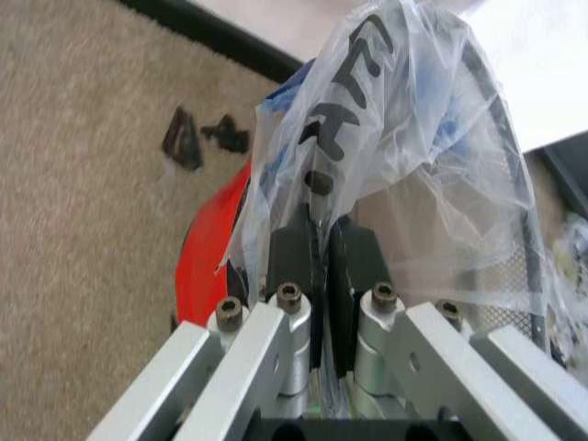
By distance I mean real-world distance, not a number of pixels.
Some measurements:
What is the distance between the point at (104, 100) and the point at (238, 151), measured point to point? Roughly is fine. 17 cm
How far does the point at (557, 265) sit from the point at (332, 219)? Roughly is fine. 98 cm
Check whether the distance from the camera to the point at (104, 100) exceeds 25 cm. yes
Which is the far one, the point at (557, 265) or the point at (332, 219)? the point at (557, 265)
